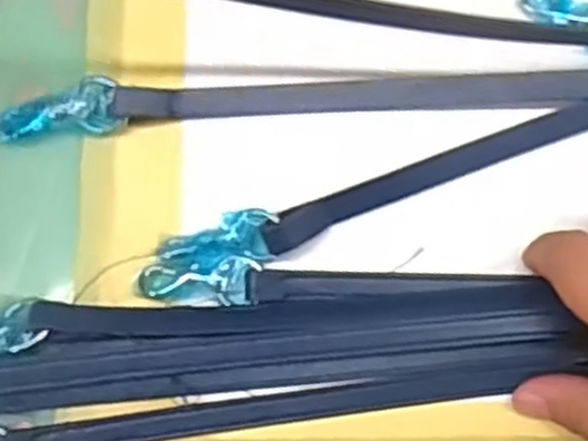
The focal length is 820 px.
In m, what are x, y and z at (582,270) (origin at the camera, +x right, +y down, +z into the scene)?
(0.100, 0.017, 0.272)

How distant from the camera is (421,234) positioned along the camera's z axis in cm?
34.0

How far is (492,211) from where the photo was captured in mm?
335

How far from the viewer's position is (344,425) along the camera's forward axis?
1.100 feet

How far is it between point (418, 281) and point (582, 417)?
0.280 feet

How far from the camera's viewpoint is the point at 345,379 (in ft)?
1.091

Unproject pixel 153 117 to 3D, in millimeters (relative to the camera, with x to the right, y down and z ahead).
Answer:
(-54, -42, 366)

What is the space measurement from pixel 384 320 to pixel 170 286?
0.284 ft

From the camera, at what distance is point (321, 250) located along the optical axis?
13.53 inches

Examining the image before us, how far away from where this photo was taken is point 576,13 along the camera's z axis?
1.116 feet

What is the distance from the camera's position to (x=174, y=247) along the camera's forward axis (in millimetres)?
350

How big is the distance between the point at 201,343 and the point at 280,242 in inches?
1.97

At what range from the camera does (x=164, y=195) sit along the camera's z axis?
36.4 centimetres

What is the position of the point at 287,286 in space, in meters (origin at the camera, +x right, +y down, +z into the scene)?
(-0.001, 0.027, 0.338)

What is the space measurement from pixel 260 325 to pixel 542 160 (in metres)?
0.134

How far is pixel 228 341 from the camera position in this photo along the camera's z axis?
0.339 meters
